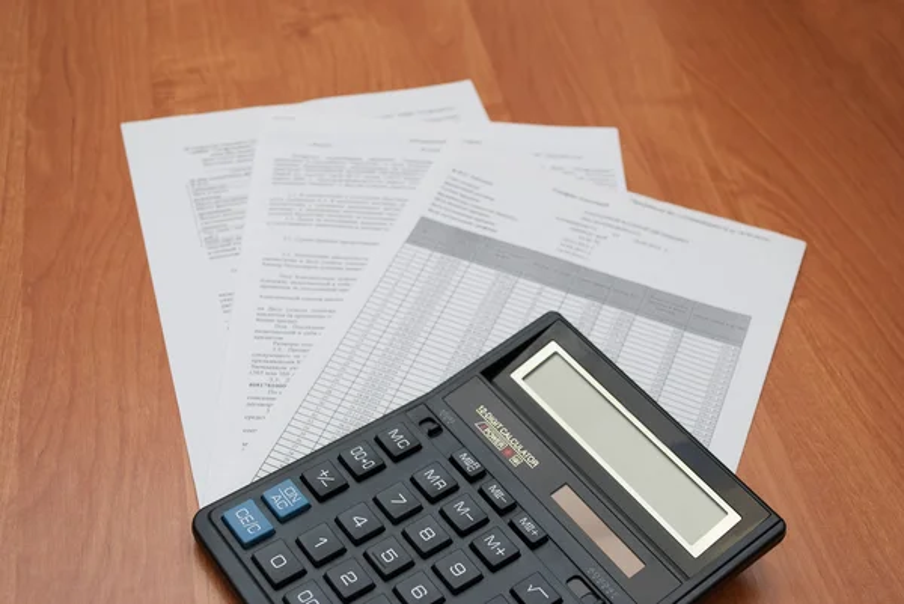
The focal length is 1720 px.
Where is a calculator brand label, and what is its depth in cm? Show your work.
Pixel: (503, 440)
Edges: (476, 410), (534, 467)
Size in the image = sqrt((534 - 476)**2 + (467 - 410)**2) = 81 px
Actual size ~ 3.9 cm
Depth = focal length * actual size / size in the image = 1720 * 3.9 / 81 = 82.8 cm
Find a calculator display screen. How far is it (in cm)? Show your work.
Pixel: (627, 451)
Edges: (531, 360), (720, 535)
Size in the image = sqrt((720 - 531)**2 + (535 - 360)**2) = 258 px
Actual size ~ 12.5 cm
Depth = focal length * actual size / size in the image = 1720 * 12.5 / 258 = 83.3 cm
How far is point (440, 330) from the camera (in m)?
0.902
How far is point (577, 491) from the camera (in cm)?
81.8
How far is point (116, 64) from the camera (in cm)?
99.9
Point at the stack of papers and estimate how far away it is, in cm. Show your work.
Pixel: (424, 268)
Edges: (146, 250), (791, 286)
Size in the image = sqrt((791 - 146)**2 + (286 - 250)**2) = 646 px
Actual size ~ 34.9 cm
Depth = focal length * actual size / size in the image = 1720 * 34.9 / 646 = 92.9 cm
